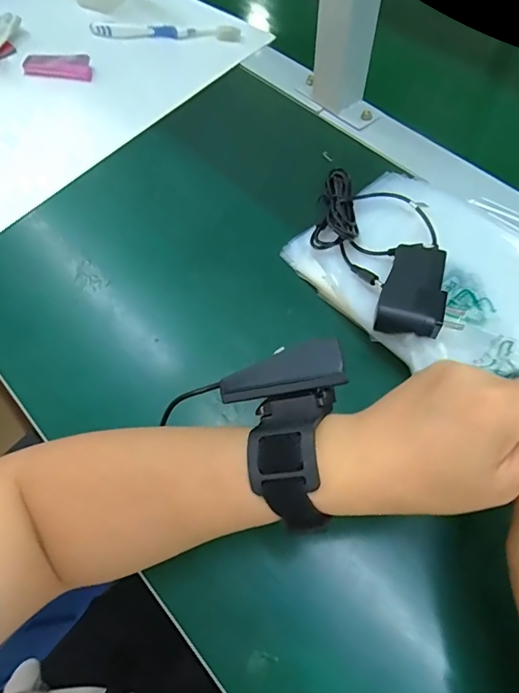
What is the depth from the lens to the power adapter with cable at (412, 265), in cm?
35.7
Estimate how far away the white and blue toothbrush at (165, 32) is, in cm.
55.1
